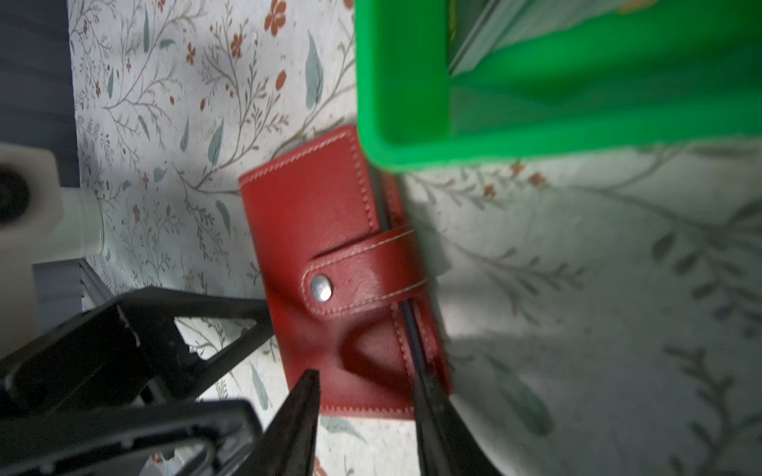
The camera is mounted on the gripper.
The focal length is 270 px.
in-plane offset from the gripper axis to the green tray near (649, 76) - right: 6.7 cm, up: 9.0 cm
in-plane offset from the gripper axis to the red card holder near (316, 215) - left: 1.9 cm, up: 4.6 cm
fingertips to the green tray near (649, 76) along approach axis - 0.9 cm
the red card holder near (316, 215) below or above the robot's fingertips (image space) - above
